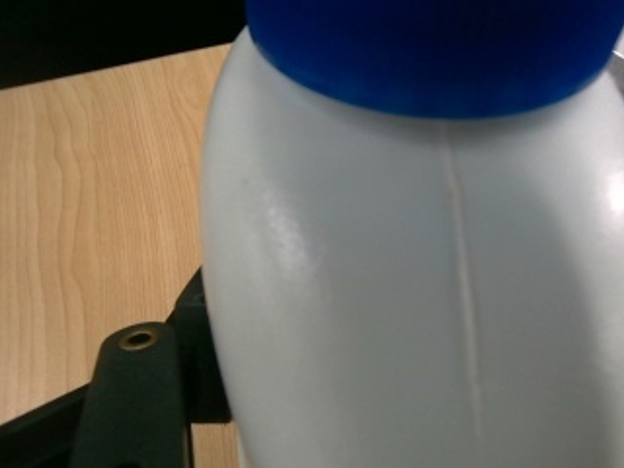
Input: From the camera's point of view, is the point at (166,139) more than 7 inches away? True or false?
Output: True.
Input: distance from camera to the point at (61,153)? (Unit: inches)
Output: 14.7 inches.
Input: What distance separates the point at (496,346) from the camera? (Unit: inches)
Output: 2.2 inches.
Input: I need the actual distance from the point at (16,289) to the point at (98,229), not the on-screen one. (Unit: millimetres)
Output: 63 millimetres.
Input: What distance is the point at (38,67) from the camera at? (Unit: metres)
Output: 1.059 metres.
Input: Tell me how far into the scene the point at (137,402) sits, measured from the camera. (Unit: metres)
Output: 0.063 metres.
